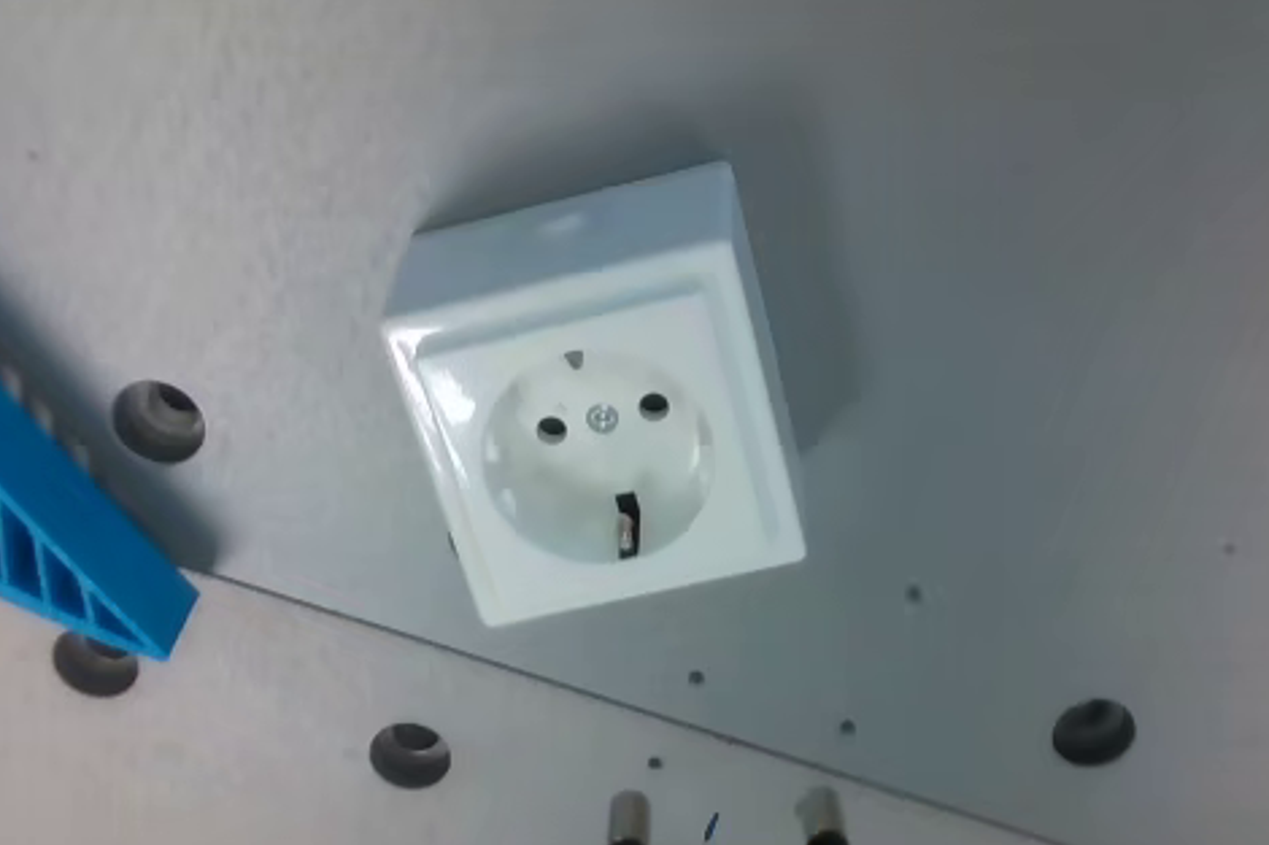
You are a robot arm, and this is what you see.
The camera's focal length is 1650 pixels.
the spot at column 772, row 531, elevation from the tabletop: 0.049 metres
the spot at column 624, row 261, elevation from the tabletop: 0.043 metres
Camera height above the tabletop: 0.303 metres
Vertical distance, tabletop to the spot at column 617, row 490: 0.034 metres
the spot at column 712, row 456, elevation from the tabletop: 0.049 metres
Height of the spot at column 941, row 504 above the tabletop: 0.000 metres
